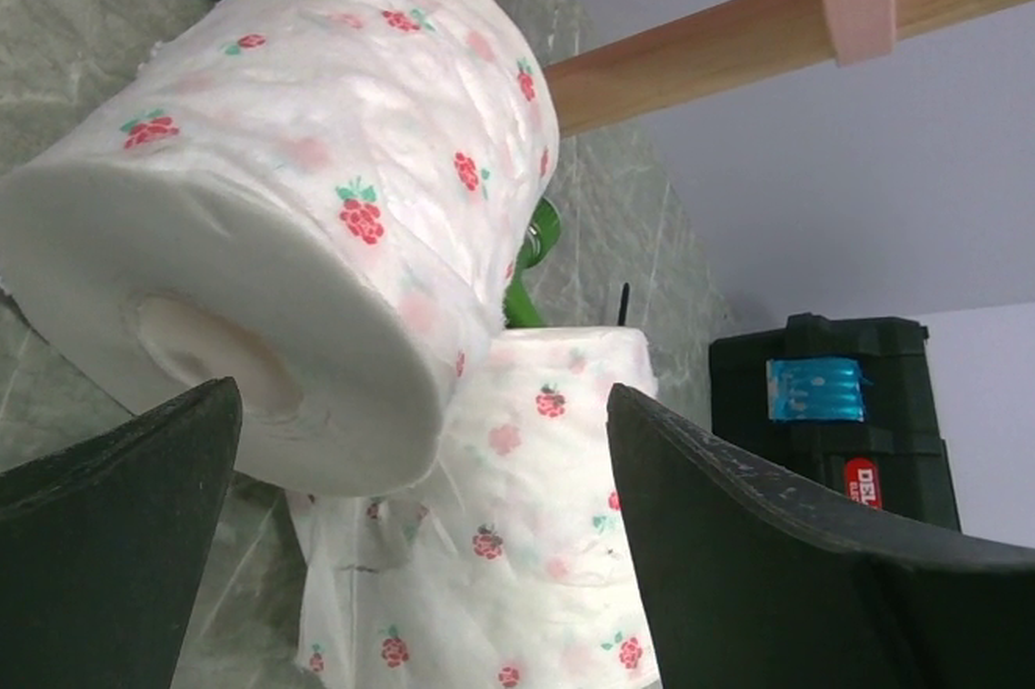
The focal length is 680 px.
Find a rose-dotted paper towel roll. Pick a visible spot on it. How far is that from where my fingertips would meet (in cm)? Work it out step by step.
Where the fingertips would meet: at (420, 397), depth ~ 14.9 cm
Rose-dotted paper towel roll: at (258, 235), depth ~ 11.7 cm
Forward = object depth - fingertip depth = 11.7 - 14.9 = -3.2 cm
Right of the fingertips ~ -2.7 cm
Down from the fingertips ~ -3.2 cm
Straight-line distance = sqrt(forward**2 + right**2 + down**2) = sqrt((-3.2)**2 + (-2.7)**2 + (-3.2)**2) = 5.3 cm
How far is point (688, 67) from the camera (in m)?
0.242
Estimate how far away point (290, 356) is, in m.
0.141
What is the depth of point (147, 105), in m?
0.127
